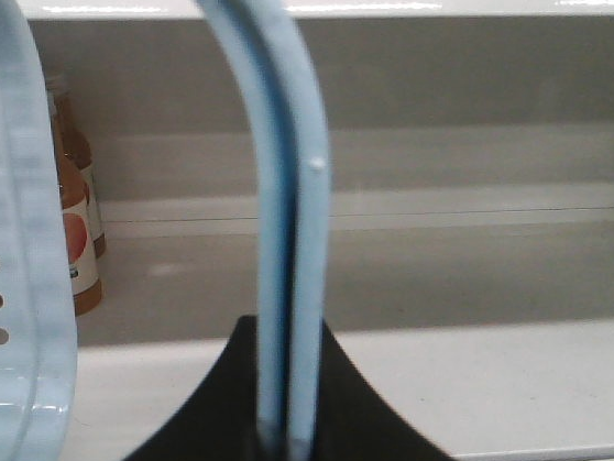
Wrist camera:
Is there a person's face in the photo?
No, there isn't.

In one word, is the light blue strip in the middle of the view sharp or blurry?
Blurry

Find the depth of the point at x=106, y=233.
24.3 inches

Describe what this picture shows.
A curved light blue piece stands in front of pale, mostly empty shelves, with some brown bottles at the left and another light blue piece at the left edge.

